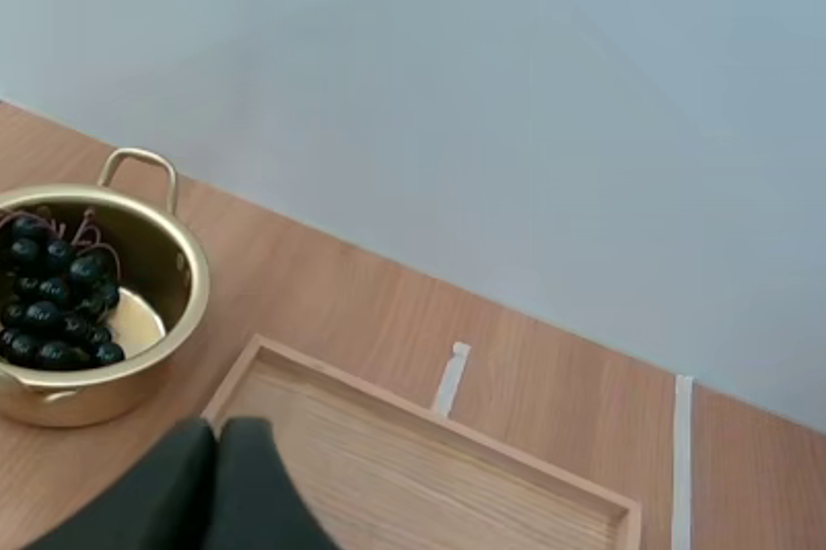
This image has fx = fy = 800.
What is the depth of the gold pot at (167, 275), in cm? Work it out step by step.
True span: about 15.7 cm
Opposite edges: (22, 190), (108, 420)
Span in pixels = sqrt((108 - 22)^2 + (420 - 190)^2) = 246 px
Depth = focal length * true span / span in pixels = 800 * 15.7 / 246 = 51.1 cm
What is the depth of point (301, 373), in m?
0.51
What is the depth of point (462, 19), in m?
0.50
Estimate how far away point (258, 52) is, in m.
0.57
